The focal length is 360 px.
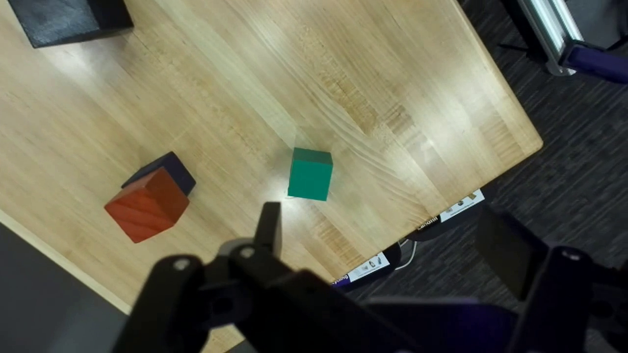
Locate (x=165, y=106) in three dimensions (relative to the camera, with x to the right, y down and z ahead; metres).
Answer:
(-0.169, -0.079, 0.407)

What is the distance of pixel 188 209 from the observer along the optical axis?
460 mm

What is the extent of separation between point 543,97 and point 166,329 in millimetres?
1632

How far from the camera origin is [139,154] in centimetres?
43.1

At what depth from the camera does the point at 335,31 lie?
0.37 metres

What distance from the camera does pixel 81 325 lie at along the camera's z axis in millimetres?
794

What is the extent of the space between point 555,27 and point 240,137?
0.35 m

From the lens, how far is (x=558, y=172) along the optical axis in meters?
1.51

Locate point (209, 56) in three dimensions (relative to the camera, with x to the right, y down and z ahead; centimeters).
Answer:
(-11.3, -12.8, 38.5)

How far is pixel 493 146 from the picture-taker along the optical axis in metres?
0.42

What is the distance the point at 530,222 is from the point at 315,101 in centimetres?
157.2

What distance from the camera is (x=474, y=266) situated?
63.64 inches

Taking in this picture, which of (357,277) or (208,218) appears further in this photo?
(357,277)

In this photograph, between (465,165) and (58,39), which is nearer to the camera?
(58,39)

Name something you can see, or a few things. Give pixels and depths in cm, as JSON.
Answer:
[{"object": "green cube", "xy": [310, 180], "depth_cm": 39.2}]

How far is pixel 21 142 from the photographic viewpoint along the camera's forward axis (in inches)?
16.73

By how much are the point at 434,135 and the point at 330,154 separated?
124mm

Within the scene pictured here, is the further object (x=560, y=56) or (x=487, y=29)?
(x=487, y=29)
